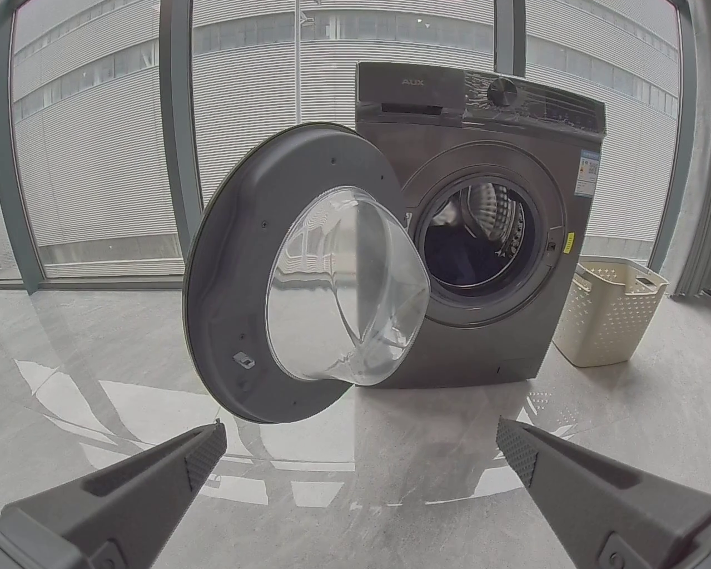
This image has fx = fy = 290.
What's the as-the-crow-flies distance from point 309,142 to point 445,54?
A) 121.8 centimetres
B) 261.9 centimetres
A) 121.8 centimetres
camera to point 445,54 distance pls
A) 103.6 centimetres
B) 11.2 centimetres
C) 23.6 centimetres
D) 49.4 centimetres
A) 103.6 centimetres
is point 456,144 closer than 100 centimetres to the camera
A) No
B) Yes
B) Yes
